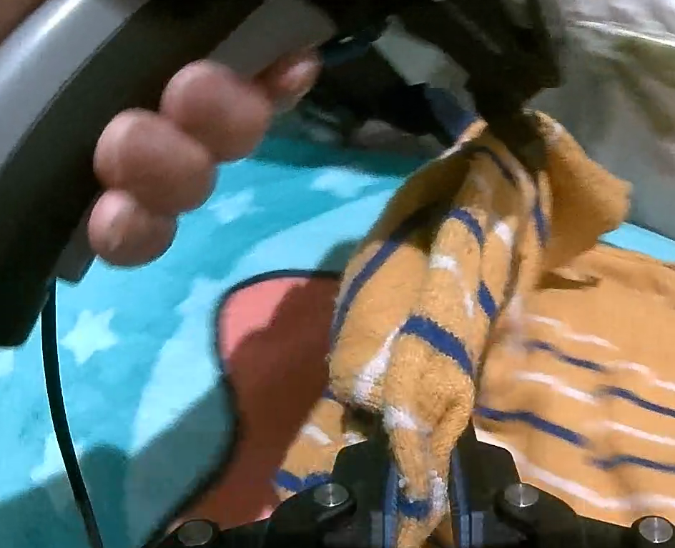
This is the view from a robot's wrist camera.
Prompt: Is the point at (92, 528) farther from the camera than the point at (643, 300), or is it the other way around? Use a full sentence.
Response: Between the point at (92, 528) and the point at (643, 300), the object deeper in the scene is the point at (643, 300).

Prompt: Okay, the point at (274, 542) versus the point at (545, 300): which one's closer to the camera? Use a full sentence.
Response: Of the point at (274, 542) and the point at (545, 300), nearest the camera position is the point at (274, 542).

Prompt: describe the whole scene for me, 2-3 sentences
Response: A gripper at the bottom of the frame holds part of an orange towel-like cloth with blue and white stripes, while a second, dark device pinches it higher up. A hand grips a grey and black handle at the upper left, with a black cable hanging below it. Underneath is a turquoise surface with pale stars and a dark-edged pinkish-red patch.

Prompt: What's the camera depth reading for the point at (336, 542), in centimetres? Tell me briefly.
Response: The point at (336, 542) appears at a camera distance of 6.7cm.

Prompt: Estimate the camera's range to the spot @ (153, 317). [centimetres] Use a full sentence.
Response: The camera sees the spot @ (153, 317) at a depth of 30.5cm.

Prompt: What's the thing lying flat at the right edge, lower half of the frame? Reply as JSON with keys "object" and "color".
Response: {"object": "striped cloth", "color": "orange with blue and white stripes"}

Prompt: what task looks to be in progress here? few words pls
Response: Picking up or folding a striped cloth

